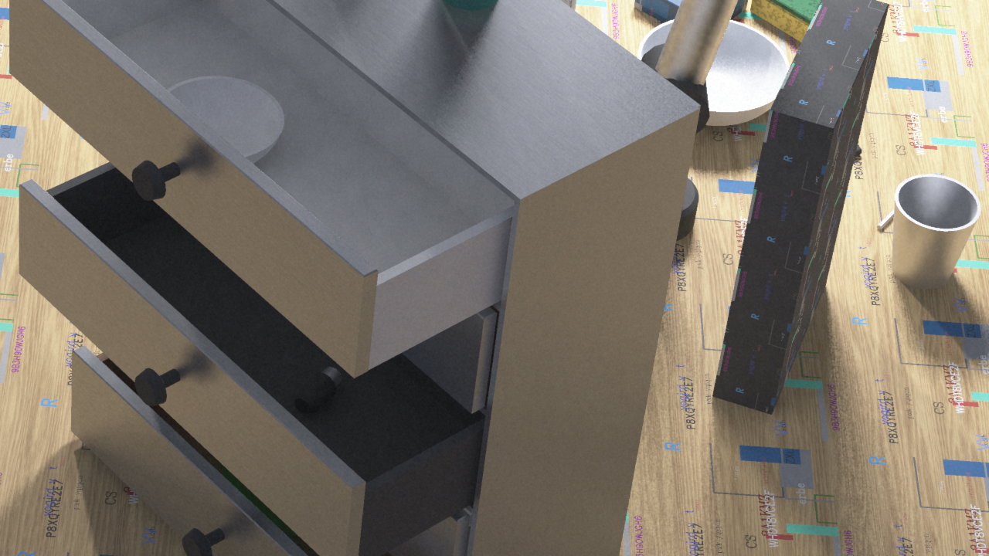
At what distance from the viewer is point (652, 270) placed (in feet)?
7.42

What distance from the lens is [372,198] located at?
7.296 ft

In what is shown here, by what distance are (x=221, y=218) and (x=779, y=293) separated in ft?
2.04

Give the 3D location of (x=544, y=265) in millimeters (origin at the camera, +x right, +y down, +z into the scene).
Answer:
(34, -9, 2157)

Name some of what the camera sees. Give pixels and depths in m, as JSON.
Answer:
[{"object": "cup", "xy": [931, 228], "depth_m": 2.765}]

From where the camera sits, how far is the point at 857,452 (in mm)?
2664

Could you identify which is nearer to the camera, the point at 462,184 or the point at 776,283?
the point at 462,184

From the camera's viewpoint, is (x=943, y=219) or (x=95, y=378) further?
(x=943, y=219)

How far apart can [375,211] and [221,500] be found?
12.97 inches

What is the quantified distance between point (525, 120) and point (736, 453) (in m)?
0.58

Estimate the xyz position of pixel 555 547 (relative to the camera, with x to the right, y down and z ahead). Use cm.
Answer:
(4.5, 20.1, 239.6)

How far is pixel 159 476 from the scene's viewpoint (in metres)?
2.49

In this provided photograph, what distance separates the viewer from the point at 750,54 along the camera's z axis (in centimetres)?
301.5

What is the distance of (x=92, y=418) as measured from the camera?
2.54 metres

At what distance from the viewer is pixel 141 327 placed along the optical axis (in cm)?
230.6

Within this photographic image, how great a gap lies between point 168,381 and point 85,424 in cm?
29.1

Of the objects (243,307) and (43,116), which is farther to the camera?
(43,116)

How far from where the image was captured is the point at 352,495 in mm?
2172
